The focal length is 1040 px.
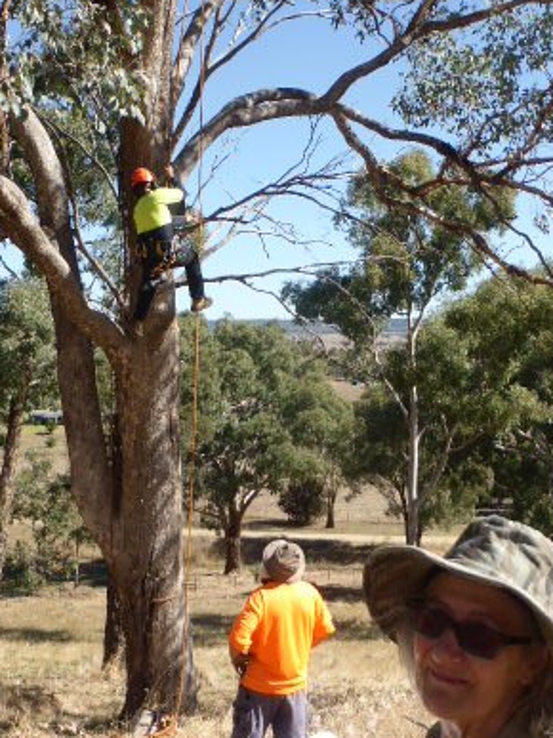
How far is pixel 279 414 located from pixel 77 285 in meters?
28.8

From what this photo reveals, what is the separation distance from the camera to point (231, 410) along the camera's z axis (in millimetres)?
34483

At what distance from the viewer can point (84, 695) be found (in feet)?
31.7

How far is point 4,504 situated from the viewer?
19.9m

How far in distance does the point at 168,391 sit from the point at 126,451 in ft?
1.77

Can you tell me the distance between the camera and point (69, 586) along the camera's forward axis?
35599 millimetres

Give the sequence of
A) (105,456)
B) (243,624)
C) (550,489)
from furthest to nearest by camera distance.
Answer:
1. (550,489)
2. (105,456)
3. (243,624)

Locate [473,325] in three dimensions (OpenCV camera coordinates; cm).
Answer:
(368, -81, 1932)

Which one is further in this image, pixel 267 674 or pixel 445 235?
pixel 445 235

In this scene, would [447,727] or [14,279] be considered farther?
[14,279]

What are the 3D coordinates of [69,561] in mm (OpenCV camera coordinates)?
(-6997, 6525, 35158)

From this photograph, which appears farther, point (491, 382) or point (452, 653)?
point (491, 382)

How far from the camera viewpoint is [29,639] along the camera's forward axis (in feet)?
77.4

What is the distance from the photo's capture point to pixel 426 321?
67.4ft

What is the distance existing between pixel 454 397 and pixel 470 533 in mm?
18378

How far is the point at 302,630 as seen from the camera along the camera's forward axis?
5.60 m

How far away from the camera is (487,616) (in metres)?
1.75

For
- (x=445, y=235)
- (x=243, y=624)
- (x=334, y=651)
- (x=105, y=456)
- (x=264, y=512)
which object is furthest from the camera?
(x=264, y=512)

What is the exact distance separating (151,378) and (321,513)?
4345 cm

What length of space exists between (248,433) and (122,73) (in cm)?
2882

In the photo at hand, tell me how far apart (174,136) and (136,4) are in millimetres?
1310

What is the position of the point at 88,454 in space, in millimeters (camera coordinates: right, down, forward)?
(-1430, 656, 7938)

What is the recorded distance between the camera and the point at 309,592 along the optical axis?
5683mm
